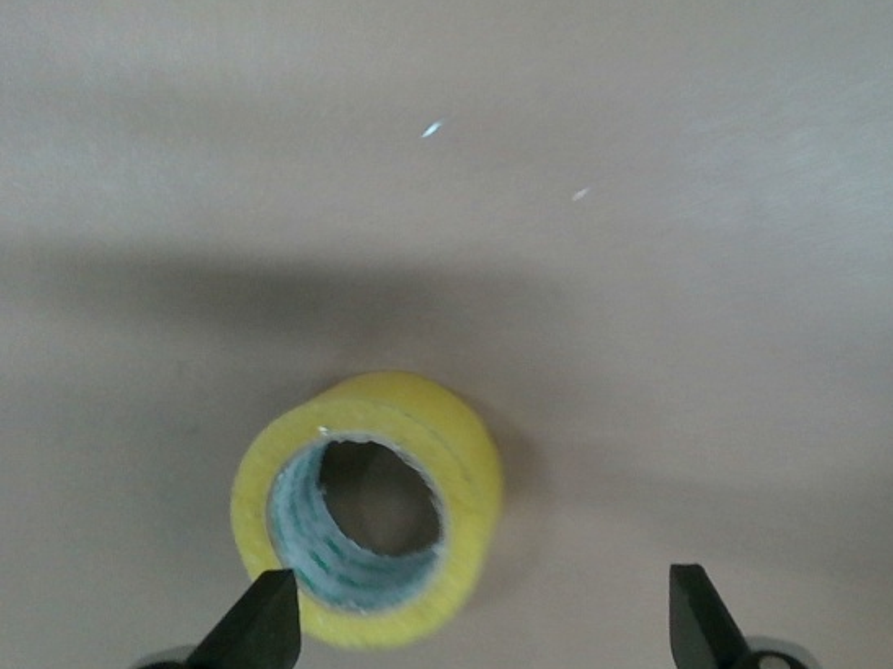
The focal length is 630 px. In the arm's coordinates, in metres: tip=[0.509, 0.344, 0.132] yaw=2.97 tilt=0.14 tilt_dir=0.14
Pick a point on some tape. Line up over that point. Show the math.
Tape: at (364, 598)
Going straight down, the gripper lands at: (535, 441)
Gap right in the picture ≈ -0.061 m
Gap up in the picture ≈ -0.050 m
Picture right, in the arm's axes = (cos(yaw), sin(yaw)) = (cos(2.97), sin(2.97)) = (-0.985, 0.171)
Picture up, in the arm's axes = (-sin(yaw), cos(yaw)) = (-0.171, -0.985)
Move = gap right × picture right + gap up × picture up = -0.061 × (-0.985, 0.171) + (-0.050) × (-0.171, -0.985) = (0.069, 0.039) m
Target = tip + move = (0.509, 0.344) + (0.069, 0.039) = (0.578, 0.383) m
Distance to move = √(0.069² + 0.039²) = 0.079 m
Lined up already (within 0.02 m)? 0.079 ≥ 0.02, so no
